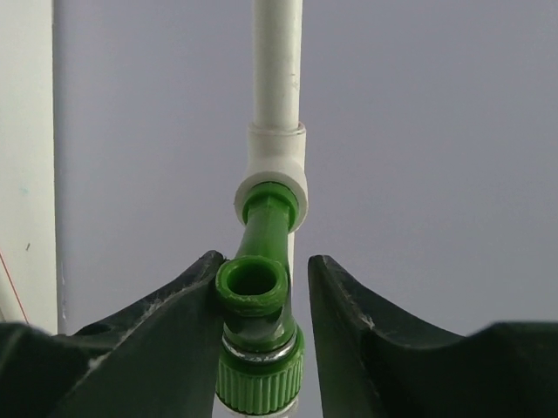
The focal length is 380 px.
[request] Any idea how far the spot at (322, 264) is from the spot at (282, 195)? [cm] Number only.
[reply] 6.2
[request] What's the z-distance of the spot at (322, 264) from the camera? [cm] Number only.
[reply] 12.3
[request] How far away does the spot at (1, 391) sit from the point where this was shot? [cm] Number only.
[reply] 3.0
